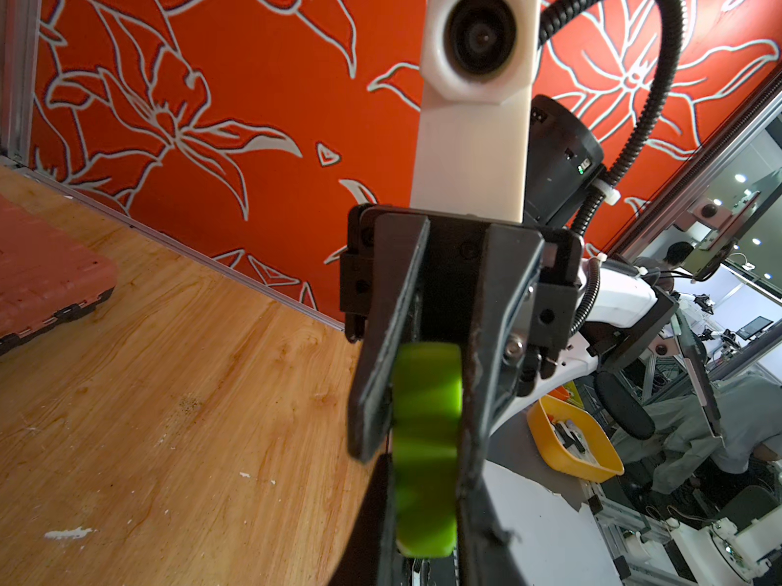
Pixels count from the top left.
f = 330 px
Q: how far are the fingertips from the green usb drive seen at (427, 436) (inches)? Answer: 0.7 inches
